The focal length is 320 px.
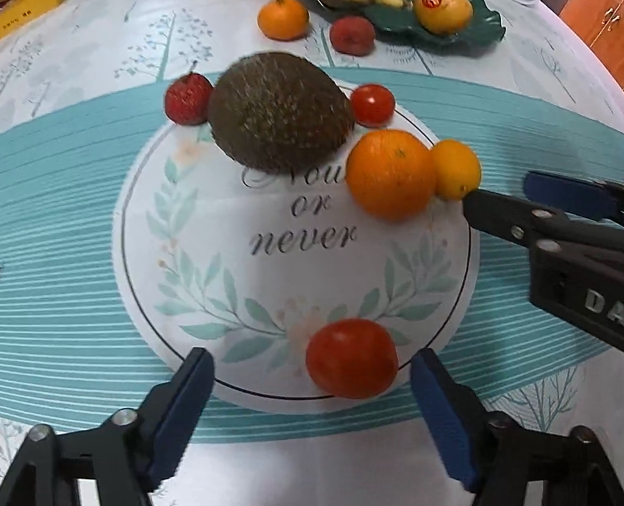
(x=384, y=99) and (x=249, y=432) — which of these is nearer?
(x=249, y=432)

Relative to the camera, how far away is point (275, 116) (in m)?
0.13

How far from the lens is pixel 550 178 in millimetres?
138

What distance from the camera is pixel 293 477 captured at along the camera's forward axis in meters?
0.12

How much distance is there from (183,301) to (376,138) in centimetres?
11.9

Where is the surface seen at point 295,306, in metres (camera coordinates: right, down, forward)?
(-0.007, 0.024, 0.148)

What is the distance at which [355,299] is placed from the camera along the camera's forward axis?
151mm

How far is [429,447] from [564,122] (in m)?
0.31

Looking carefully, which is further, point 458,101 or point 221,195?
point 458,101

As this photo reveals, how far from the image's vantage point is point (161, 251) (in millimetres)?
151

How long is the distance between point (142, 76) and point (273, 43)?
10.6 centimetres

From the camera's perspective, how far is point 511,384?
0.461ft

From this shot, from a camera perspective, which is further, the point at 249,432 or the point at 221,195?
the point at 221,195

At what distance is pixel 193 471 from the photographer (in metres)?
0.12

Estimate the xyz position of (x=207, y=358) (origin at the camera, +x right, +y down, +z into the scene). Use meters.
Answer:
(-0.036, 0.036, 0.105)

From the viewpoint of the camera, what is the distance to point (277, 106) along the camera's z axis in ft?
0.41

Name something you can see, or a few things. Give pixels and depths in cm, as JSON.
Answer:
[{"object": "yellow stickered fruit", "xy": [443, 9], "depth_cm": 20.2}, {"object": "red lychee-like fruit", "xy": [187, 99], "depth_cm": 16.1}, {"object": "red tomato", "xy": [352, 357], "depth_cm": 11.8}, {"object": "tangerine", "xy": [283, 18], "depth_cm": 19.6}, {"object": "big brown scaly fruit", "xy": [278, 110], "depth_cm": 12.7}, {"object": "dark red bumpy fruit", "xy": [352, 36], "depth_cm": 19.8}]

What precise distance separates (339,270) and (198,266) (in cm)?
6.8
